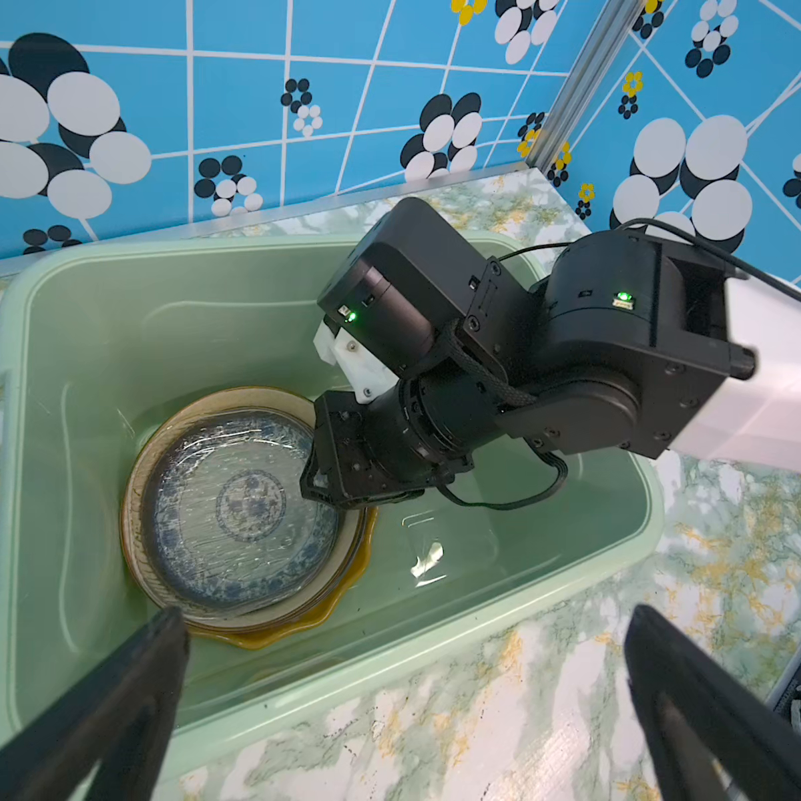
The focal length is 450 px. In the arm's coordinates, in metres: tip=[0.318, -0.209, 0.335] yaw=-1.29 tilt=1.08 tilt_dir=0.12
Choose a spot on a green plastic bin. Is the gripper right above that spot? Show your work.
Green plastic bin: pixel (133, 329)
Spot straight below the gripper: (315, 665)
Error right in the picture: about -0.137 m
Error up in the picture: about 0.188 m
Picture right, in the arm's axes = (cos(yaw), sin(yaw)) = (cos(-1.29), sin(-1.29)) = (0.277, -0.961)
Picture up, in the arm's axes = (-sin(yaw), cos(yaw)) = (0.961, 0.277)
Move = error right * picture right + error up * picture up = -0.137 * (0.277, -0.961) + 0.188 * (0.961, 0.277) = (0.143, 0.184) m
Goal = tip + move = (0.318, -0.209) + (0.143, 0.184) = (0.461, -0.025) m
Length of the move = sqrt(0.143^2 + 0.184^2) = 0.233 m
Lined up (within 0.02 m)? 0.233 >= 0.02, so no
